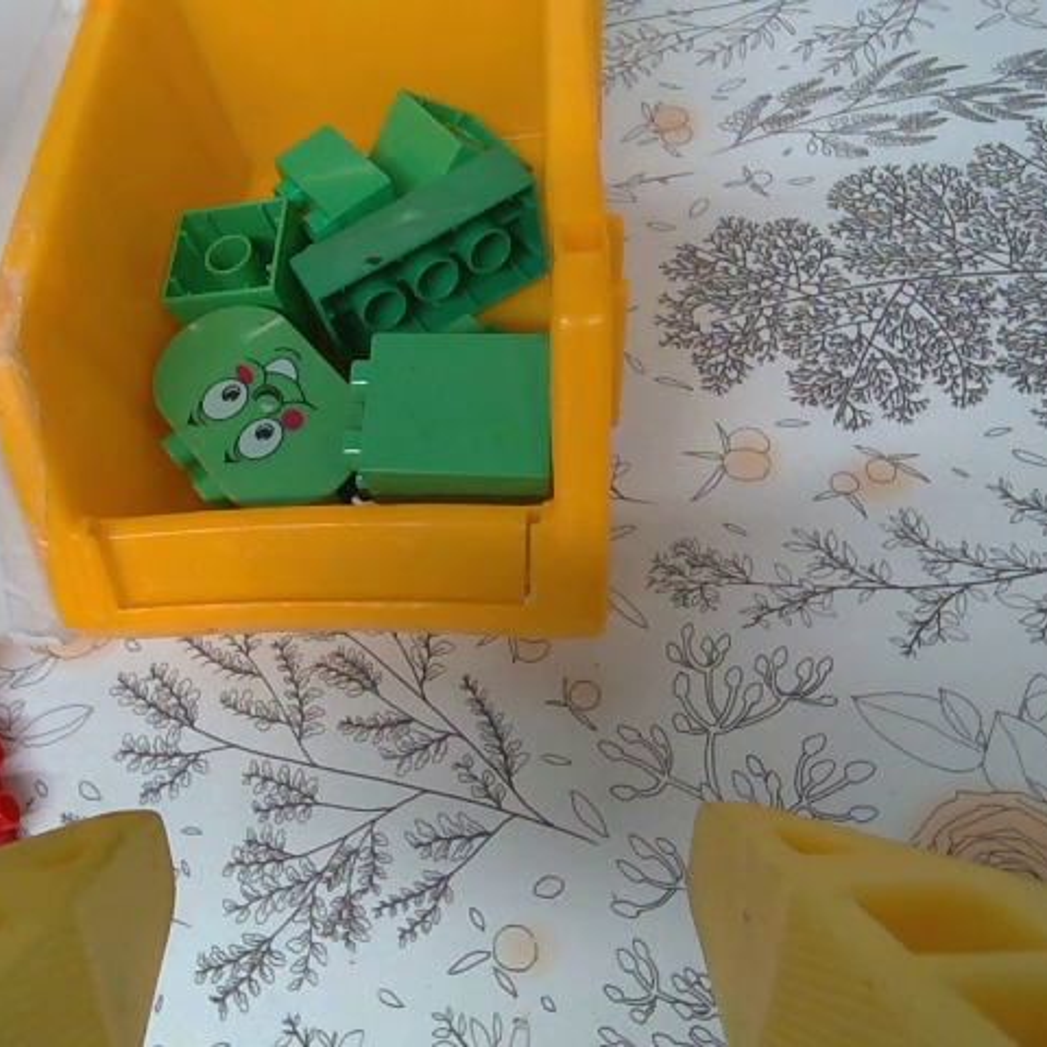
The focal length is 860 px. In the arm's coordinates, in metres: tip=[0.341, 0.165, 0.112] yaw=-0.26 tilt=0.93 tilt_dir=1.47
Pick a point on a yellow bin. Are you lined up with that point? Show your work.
Yellow bin: at (306, 576)
Going straight down, the gripper lands at: (525, 899)
Gap right in the image ≈ -0.036 m
Gap up in the image ≈ 0.060 m
Image right, in the arm's axes = (cos(yaw), sin(yaw)) = (cos(-0.26), sin(-0.26)) = (0.966, -0.257)
Image up, in the arm's axes = (-sin(yaw), cos(yaw)) = (0.257, 0.966)
Move = gap right * image right + gap up * image up = -0.036 * (0.966, -0.257) + 0.060 * (0.257, 0.966) = (-0.019, 0.067) m
Target = tip + move = (0.341, 0.165) + (-0.019, 0.067) = (0.322, 0.232) m
Length of the move = sqrt((-0.019)^2 + 0.067^2) = 0.070 m
Lined up (within 0.02 m)? 0.070 >= 0.02, so no
